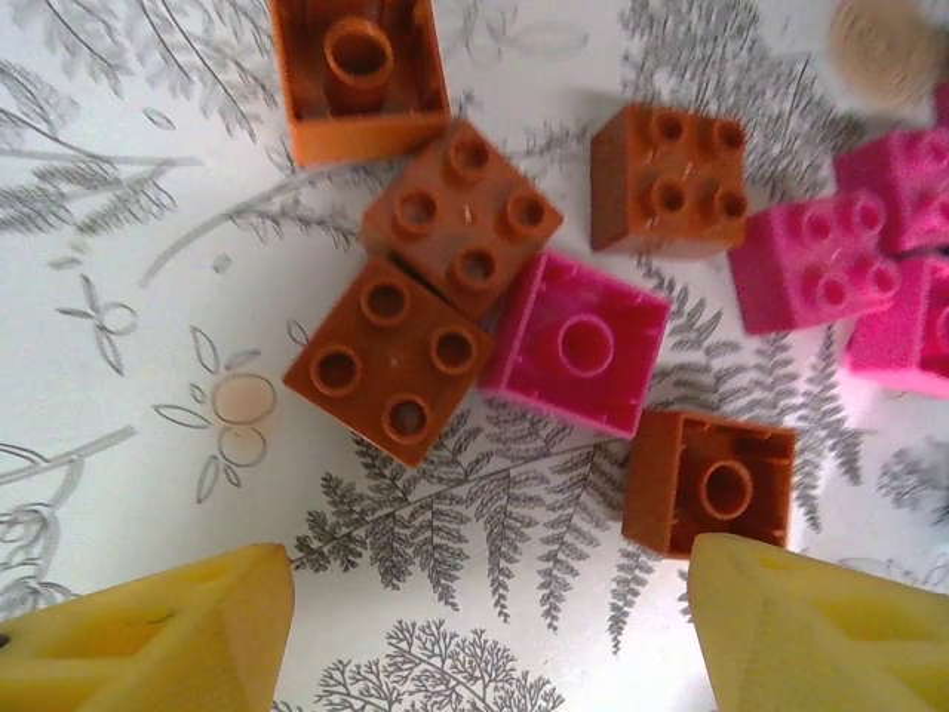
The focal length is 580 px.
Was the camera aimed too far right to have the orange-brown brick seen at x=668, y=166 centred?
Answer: no
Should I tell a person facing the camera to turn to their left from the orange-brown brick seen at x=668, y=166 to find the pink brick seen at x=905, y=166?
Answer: yes
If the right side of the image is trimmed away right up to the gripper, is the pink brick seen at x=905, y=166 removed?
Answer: yes
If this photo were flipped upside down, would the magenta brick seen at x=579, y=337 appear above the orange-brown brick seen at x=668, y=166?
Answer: yes
